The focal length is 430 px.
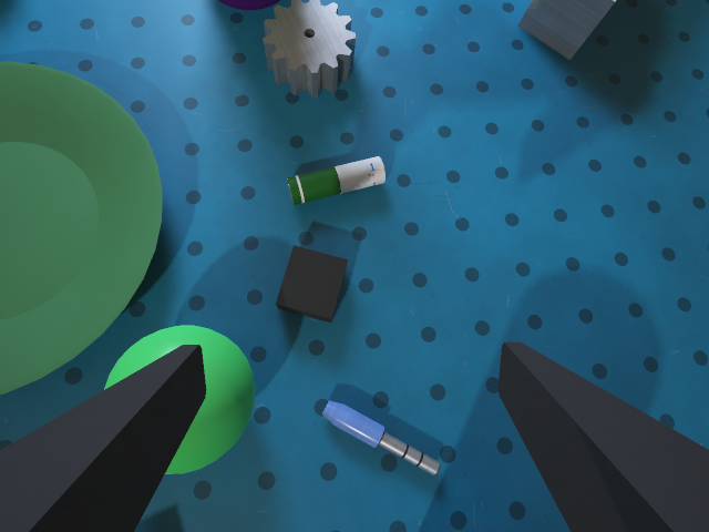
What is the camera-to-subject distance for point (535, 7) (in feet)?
0.83

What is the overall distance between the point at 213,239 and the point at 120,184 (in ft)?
0.17

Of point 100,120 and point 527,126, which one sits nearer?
point 100,120

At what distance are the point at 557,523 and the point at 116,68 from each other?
0.33 metres

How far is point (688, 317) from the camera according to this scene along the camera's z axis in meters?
0.23

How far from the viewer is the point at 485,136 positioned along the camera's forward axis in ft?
0.81

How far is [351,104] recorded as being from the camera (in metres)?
0.25

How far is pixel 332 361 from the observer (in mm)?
210

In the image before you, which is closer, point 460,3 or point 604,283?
point 604,283

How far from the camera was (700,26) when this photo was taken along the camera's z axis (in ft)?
0.92

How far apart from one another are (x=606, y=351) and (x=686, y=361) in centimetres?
4.3

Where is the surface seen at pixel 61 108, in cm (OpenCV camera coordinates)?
(-14.9, -8.0, 21.9)

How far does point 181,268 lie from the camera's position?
216mm

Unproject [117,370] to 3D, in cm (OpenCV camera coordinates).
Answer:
(-8.6, 3.8, 15.6)

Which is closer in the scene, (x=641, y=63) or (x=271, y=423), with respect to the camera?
(x=271, y=423)

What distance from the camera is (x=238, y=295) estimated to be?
0.21 metres

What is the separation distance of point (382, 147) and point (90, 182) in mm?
154
